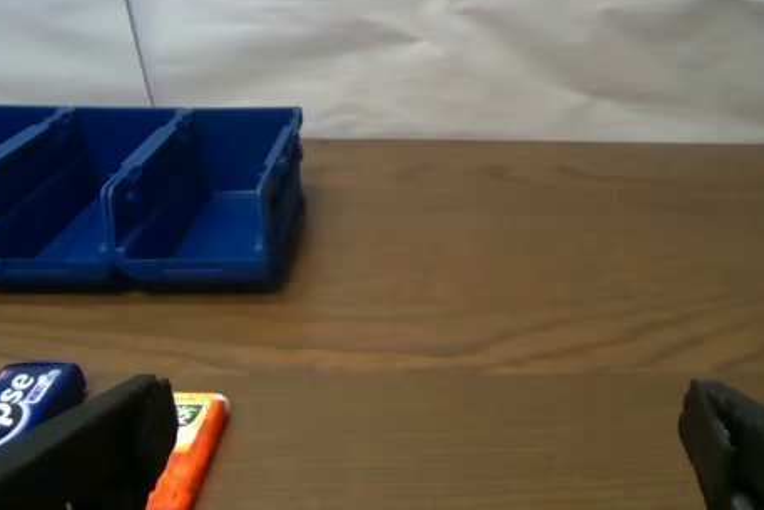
Would tapping the blue pack at <2, 408> from the left move it closer to the middle of the image?
Answer: yes
Would the tray at <211, 226> be left of centre in a horizontally flipped copy of this image?
Answer: no
